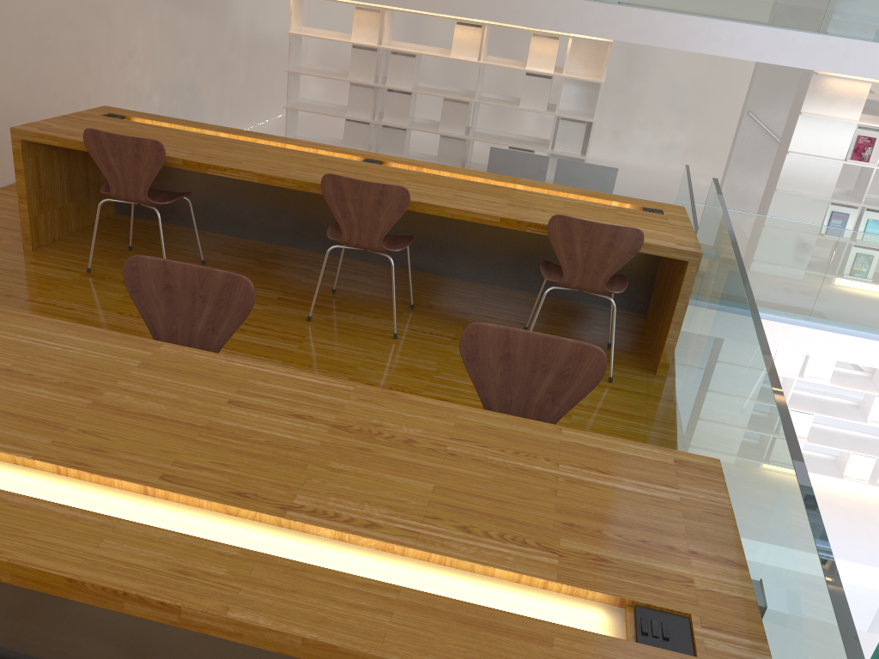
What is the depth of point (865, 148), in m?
6.373
